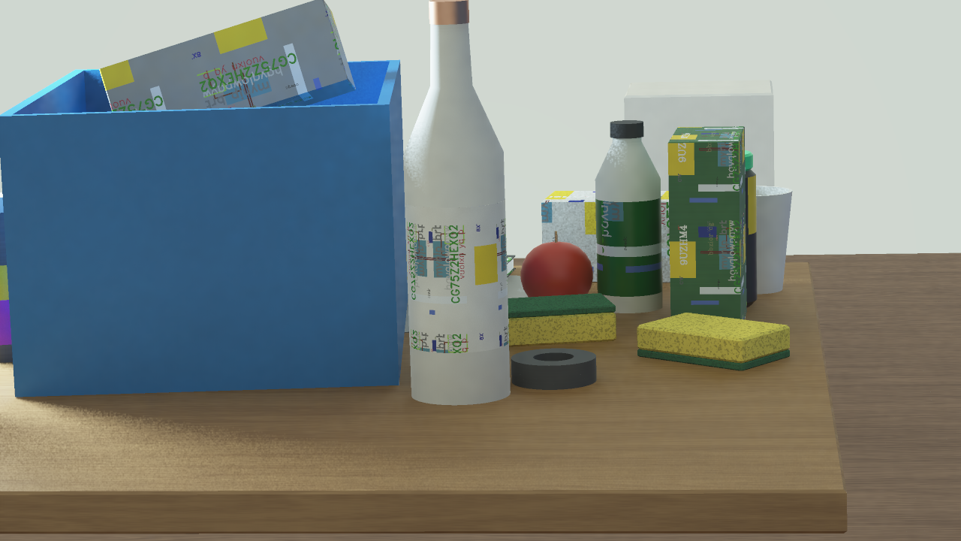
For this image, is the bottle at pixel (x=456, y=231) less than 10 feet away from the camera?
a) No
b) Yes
b
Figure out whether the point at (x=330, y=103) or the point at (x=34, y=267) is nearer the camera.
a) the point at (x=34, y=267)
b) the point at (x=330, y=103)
a
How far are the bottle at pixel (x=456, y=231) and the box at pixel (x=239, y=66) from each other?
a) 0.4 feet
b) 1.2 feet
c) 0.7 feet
b
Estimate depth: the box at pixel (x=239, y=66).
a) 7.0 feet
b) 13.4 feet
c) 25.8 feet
a
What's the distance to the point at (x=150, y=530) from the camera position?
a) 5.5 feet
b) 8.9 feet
a
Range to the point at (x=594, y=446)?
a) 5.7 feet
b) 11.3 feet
a
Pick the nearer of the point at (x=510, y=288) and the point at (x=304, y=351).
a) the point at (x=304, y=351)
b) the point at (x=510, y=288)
a
